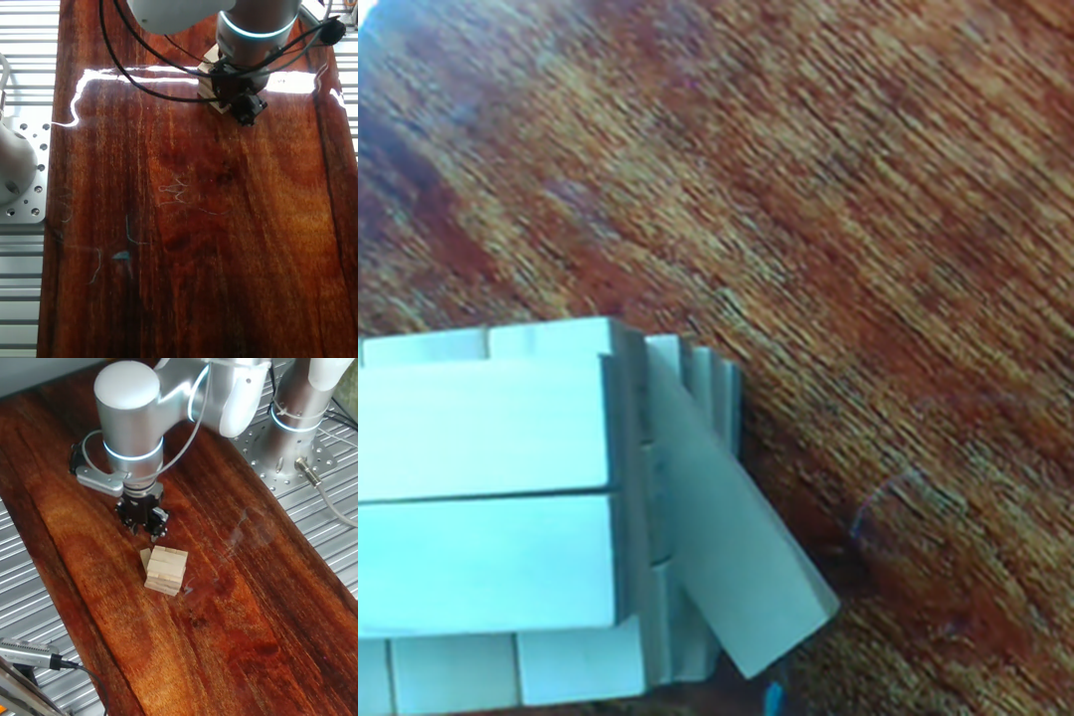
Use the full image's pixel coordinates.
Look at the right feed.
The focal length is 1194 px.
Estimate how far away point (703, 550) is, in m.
0.27
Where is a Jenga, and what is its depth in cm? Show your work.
Position in the image: (428, 529)
Opposite edges: (502, 328), (534, 703)
Size in pixels = sqrt((534 - 502)^2 + (703 - 328)^2) = 376 px
Actual size ≈ 7.6 cm
Depth = focal length * actual size / size in pixels = 1194 * 7.6 / 376 = 24.1 cm
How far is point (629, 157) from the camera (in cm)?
32.7
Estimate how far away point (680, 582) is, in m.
0.27
